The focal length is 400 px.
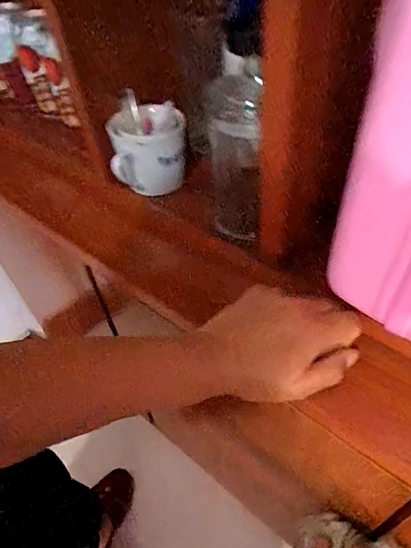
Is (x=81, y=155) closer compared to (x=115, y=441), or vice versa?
(x=81, y=155)

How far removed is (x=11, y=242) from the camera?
34.33 inches

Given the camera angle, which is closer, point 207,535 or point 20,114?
point 20,114

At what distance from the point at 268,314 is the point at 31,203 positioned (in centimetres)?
66.8

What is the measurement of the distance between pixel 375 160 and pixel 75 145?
534mm

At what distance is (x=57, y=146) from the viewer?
2.221ft

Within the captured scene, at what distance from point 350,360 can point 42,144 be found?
59.7cm

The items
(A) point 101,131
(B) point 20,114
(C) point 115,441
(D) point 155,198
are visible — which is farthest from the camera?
(C) point 115,441

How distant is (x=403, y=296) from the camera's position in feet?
0.797

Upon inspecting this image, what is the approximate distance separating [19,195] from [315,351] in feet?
2.289

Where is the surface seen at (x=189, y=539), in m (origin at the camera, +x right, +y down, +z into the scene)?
(-0.036, 0.568, 0.788)

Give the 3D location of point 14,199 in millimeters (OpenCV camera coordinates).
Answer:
(-361, -135, 809)

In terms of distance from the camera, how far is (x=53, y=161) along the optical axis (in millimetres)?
710

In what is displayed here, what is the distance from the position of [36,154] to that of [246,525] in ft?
2.700

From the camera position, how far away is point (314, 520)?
0.385 m

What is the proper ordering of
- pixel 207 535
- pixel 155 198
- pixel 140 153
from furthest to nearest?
1. pixel 207 535
2. pixel 155 198
3. pixel 140 153

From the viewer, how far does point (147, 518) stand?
81.5 cm

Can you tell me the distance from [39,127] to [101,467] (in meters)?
0.691

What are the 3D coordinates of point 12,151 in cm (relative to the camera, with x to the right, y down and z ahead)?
(-32.2, -19.8, 72.3)

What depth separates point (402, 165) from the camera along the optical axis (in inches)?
8.13

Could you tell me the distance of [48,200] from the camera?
795 mm

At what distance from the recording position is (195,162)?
0.442m
